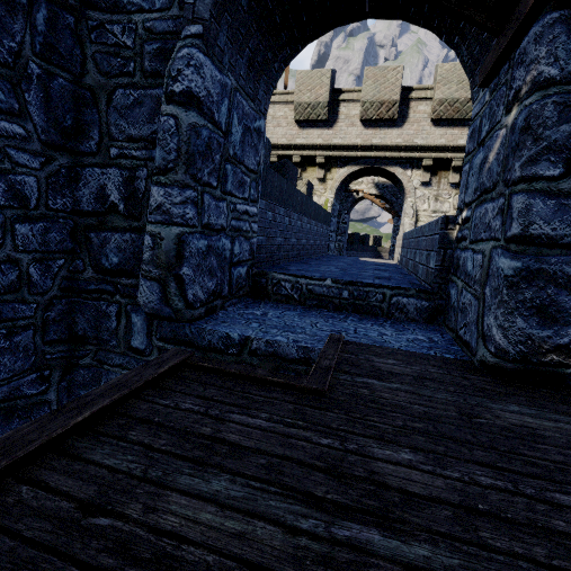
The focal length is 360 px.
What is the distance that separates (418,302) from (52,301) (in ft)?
15.1

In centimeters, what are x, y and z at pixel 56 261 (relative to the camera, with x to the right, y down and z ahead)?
(-257, -27, 385)

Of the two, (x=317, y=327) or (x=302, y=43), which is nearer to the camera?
(x=317, y=327)

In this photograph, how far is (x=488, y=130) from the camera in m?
3.88

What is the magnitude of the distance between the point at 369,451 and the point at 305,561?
75 centimetres

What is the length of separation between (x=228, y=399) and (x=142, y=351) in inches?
88.4

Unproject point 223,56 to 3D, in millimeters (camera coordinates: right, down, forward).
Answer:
(-677, -2476, 3776)

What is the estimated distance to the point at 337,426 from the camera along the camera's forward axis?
2.04 m

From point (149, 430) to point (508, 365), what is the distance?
273 centimetres

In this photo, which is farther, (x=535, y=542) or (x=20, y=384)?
(x=20, y=384)

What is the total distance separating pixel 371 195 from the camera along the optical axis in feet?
74.8

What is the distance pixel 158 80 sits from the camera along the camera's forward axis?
3637 millimetres

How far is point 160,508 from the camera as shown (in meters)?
1.29

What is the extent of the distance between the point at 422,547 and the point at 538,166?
270 cm

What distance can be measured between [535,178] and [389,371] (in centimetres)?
182

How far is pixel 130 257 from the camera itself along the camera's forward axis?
3938 millimetres

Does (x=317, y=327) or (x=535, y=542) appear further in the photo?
(x=317, y=327)

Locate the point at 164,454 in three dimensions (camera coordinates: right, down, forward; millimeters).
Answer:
(-540, 749, 1591)

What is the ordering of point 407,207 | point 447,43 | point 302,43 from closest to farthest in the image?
point 447,43
point 302,43
point 407,207

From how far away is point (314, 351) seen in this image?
140 inches

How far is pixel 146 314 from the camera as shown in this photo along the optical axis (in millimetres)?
3926

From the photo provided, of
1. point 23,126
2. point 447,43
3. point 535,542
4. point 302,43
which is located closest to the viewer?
point 535,542

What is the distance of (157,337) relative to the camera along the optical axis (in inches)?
156
